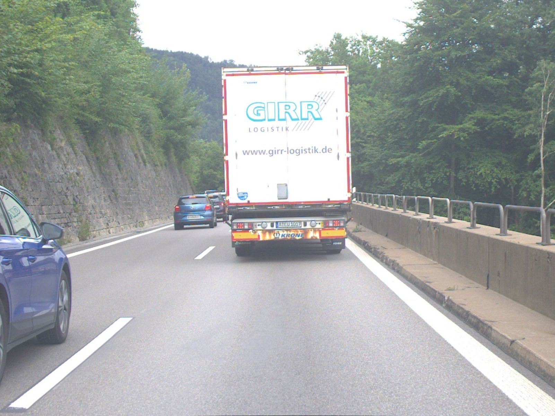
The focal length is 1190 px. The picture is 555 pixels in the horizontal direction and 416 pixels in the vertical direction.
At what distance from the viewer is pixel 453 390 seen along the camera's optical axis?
887 cm

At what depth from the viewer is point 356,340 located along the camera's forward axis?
470 inches

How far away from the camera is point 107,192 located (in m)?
45.0

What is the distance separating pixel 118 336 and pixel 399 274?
8.70 m

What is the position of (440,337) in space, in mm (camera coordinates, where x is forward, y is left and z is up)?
(12090, -1659, -1306)

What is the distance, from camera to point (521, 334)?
11099 millimetres

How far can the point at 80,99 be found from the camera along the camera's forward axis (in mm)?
39807

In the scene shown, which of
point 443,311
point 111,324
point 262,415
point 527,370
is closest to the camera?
point 262,415

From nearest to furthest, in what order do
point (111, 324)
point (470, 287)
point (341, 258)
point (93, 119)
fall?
point (111, 324) → point (470, 287) → point (341, 258) → point (93, 119)

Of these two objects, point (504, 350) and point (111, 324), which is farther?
point (111, 324)

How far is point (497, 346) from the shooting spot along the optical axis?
37.0ft

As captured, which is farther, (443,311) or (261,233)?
(261,233)

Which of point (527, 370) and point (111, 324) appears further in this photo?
point (111, 324)

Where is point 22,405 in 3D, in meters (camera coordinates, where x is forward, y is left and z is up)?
(8.34, 1.79, -1.38)

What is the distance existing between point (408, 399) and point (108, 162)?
4014 cm

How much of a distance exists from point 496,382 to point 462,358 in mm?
1299

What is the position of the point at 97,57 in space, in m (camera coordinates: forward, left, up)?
(41.85, 6.34, 5.27)

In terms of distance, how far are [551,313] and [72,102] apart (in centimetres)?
2607

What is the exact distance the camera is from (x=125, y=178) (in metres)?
51.2

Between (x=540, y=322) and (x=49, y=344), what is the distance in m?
4.93

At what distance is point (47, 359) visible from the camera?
10578mm

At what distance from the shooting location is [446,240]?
21.0 metres

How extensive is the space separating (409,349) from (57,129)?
28864mm
